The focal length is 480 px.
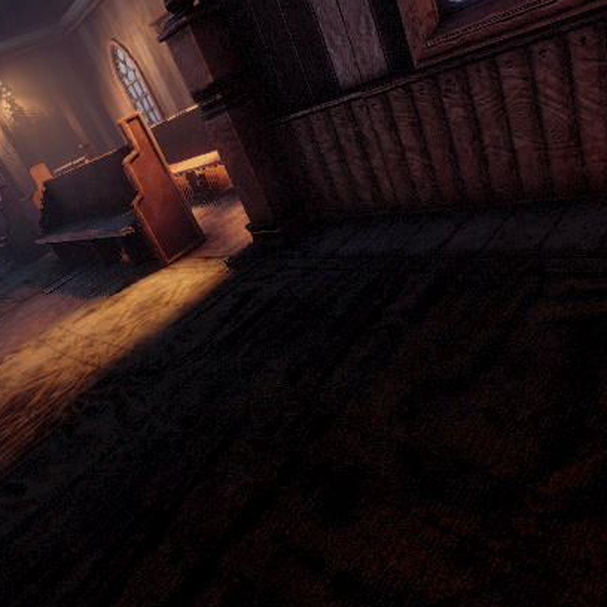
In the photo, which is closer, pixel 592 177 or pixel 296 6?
pixel 592 177

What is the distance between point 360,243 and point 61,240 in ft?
12.6

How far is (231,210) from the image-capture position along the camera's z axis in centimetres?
529

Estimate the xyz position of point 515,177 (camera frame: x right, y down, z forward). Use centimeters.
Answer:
(113, -69, 271)

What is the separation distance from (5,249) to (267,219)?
7.65 metres

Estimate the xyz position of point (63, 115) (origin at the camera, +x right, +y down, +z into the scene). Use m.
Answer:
(-6.21, -4.85, 11.54)

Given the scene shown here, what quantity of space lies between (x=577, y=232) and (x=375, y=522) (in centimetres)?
169

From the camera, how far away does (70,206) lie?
5.89 meters

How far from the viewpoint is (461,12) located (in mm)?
2370

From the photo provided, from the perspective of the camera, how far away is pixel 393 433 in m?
1.63

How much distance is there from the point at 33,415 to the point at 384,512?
2312 millimetres

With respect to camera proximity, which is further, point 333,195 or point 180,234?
point 180,234

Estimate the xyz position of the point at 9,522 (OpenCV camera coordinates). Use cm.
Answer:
(-128, 95, 196)

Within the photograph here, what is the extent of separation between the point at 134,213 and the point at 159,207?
26cm

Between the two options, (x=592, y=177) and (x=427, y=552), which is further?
(x=592, y=177)

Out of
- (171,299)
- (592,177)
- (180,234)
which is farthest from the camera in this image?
(180,234)

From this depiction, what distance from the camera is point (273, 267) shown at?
328cm

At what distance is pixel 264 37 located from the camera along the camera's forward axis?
3164 millimetres

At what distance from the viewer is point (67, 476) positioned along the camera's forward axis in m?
2.08

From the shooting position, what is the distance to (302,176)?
3656 millimetres

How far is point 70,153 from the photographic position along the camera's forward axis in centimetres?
1174

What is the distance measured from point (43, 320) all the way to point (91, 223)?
1254 millimetres

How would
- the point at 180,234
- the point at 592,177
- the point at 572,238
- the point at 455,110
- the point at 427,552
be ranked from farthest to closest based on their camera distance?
the point at 180,234 → the point at 455,110 → the point at 592,177 → the point at 572,238 → the point at 427,552
